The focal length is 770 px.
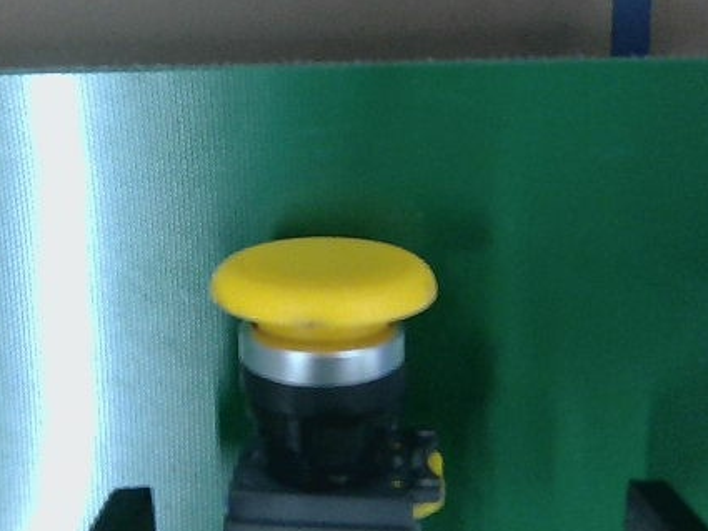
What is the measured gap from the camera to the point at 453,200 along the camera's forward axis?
0.154 metres

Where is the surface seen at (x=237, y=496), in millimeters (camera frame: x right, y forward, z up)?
(-20, 137, -40)

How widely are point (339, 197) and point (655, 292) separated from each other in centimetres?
6.5

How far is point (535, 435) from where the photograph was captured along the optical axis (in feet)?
0.531

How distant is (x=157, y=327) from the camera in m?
0.162

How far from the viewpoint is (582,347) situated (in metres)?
0.158

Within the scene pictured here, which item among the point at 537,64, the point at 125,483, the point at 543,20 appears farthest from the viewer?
the point at 543,20

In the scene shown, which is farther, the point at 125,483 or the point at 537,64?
the point at 125,483

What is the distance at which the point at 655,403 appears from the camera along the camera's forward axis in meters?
0.159

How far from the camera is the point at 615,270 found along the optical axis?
155 mm

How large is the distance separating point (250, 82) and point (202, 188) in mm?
24

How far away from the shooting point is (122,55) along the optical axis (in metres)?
0.219

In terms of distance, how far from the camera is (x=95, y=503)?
0.555ft

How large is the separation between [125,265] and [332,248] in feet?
0.149

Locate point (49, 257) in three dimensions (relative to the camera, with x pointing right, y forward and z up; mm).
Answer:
(-64, 160, 2)

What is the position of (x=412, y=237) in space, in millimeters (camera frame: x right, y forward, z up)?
(12, 155, 6)

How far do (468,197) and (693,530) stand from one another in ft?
0.226

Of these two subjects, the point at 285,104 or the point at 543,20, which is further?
the point at 543,20

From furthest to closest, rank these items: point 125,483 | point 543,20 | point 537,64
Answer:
1. point 543,20
2. point 125,483
3. point 537,64

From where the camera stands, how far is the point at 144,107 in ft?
0.501

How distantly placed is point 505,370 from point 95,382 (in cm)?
8.6

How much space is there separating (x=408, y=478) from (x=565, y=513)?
1.63 inches

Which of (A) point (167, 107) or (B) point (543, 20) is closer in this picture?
(A) point (167, 107)
